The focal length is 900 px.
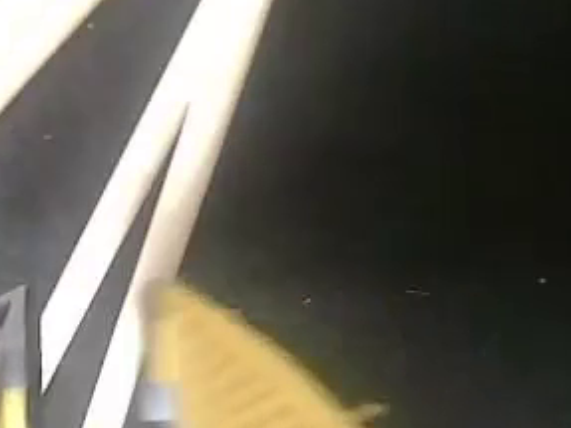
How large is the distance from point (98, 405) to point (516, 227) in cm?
7.4

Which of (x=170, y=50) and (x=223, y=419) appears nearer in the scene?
(x=223, y=419)

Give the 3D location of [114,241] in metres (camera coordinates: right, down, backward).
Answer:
(-0.028, 0.005, -0.146)

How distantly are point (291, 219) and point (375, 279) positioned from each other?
16mm

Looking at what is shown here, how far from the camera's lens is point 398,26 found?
132mm

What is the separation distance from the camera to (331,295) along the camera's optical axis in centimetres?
14.5

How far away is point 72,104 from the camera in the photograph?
14.0 cm

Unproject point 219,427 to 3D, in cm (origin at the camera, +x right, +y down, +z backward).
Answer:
(-0.8, 2.5, -10.5)

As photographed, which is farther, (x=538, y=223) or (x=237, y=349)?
(x=538, y=223)

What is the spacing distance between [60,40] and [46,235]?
0.033 m

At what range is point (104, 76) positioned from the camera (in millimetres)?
138

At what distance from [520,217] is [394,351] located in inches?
1.09

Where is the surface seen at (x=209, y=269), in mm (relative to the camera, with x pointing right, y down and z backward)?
(-12, 9, -145)

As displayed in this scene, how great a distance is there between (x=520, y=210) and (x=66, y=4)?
73mm

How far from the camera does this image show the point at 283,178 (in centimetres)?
14.0

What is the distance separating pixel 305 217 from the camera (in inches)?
5.56

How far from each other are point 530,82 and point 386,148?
21mm

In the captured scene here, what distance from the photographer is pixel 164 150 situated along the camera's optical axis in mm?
140

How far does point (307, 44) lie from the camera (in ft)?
0.439

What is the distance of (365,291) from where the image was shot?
5.67 inches
